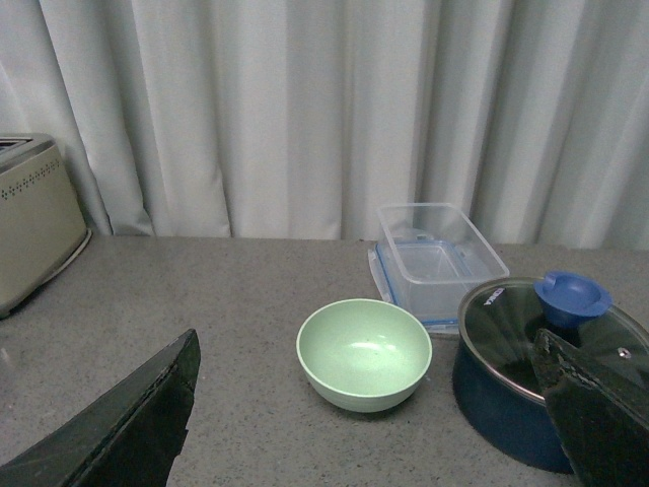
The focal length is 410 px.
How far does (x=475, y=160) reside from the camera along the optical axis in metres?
0.635

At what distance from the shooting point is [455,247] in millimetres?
647

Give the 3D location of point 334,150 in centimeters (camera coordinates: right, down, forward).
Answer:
(1.4, -15.2, 62.8)

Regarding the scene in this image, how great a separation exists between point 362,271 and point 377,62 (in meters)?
0.301

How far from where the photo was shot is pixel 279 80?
56.5 cm

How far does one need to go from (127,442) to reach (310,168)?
0.587 m

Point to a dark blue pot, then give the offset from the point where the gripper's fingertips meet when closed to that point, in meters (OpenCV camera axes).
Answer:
(492, 411), offset (0.139, 0.120, 0.252)

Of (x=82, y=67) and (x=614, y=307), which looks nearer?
(x=614, y=307)

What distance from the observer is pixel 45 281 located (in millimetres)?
589

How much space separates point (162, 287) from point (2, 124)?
1.177ft

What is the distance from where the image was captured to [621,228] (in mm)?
684

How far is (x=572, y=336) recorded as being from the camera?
0.349 m

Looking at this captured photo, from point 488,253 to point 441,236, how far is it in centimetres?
15.2

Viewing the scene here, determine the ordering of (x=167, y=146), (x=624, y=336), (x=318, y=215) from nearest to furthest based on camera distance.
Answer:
(x=624, y=336) → (x=167, y=146) → (x=318, y=215)

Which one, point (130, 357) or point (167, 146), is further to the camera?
point (167, 146)

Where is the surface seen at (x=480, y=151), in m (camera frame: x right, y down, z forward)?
(0.242, -0.151, 0.628)

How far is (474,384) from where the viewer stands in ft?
1.211

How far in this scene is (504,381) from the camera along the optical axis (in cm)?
31.9
